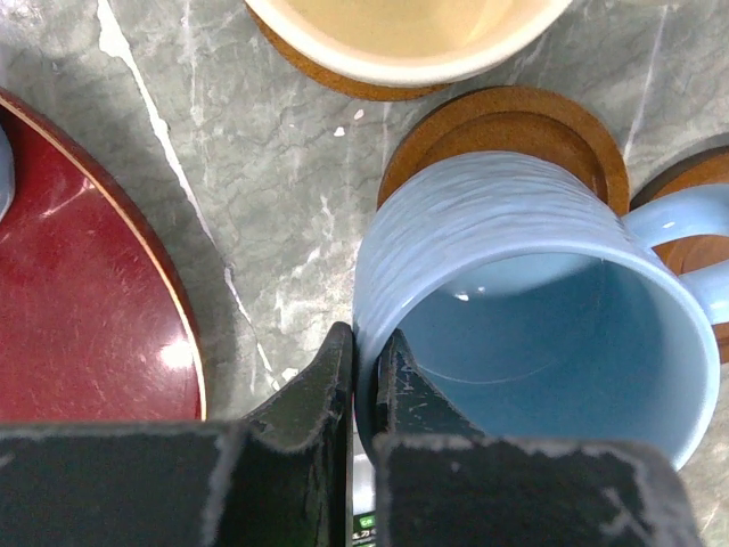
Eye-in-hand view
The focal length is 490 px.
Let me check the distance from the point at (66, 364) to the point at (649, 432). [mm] 251 mm.
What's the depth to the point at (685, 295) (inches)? 4.2 in.
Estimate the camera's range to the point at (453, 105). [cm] 19.0 cm.
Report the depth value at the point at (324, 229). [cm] 22.2 cm.
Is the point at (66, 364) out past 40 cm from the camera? No.
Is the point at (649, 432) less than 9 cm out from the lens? No.
